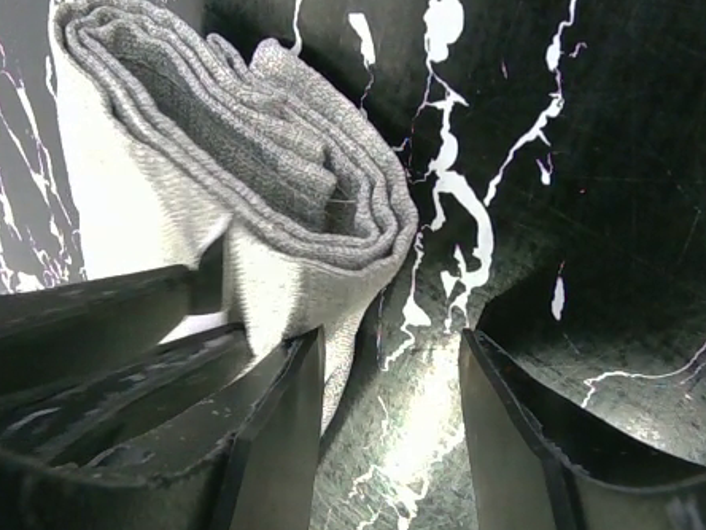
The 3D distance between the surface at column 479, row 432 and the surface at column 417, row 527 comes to 4.2 inches.
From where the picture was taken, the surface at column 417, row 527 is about 7.8 inches away.
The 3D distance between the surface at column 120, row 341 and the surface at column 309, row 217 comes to 1.9 inches.
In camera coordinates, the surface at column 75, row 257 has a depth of 10.2 inches.
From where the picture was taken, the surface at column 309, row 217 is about 5.0 inches away.
